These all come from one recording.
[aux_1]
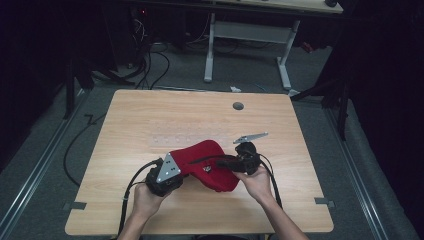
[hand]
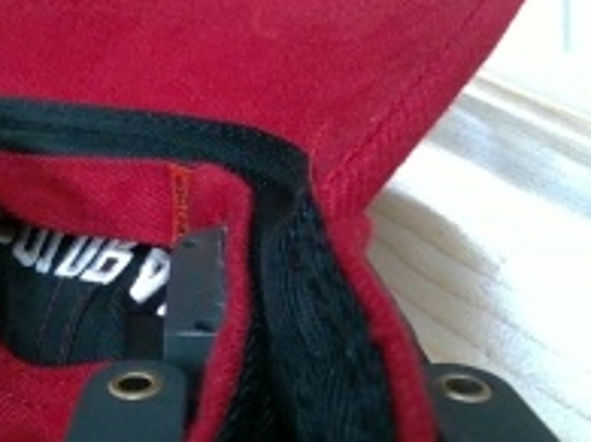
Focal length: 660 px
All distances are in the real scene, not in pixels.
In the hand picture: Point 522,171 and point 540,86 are 3 centimeters apart.
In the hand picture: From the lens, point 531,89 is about 23 centimeters away.
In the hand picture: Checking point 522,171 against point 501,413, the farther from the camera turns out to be point 522,171.
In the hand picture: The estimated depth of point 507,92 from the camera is 23 centimeters.
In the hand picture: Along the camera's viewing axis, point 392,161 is 14 centimeters out.
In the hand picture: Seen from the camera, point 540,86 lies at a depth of 22 centimeters.
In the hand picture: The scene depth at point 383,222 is 22 centimeters.
